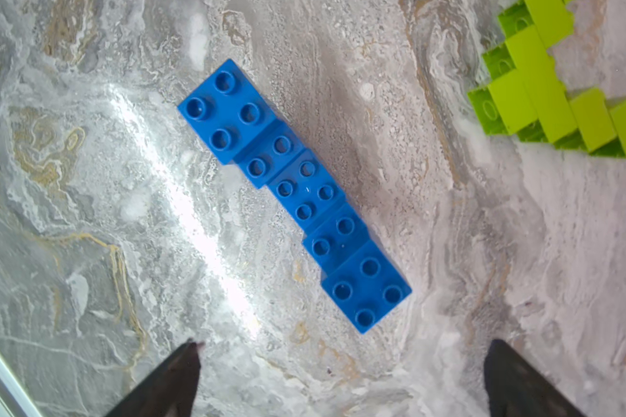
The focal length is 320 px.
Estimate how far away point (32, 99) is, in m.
0.211
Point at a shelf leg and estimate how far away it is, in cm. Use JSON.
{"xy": [545, 77], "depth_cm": 18.9}
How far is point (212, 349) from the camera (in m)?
0.233
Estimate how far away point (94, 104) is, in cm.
21.3
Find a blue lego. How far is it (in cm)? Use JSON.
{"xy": [295, 192], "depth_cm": 18.3}
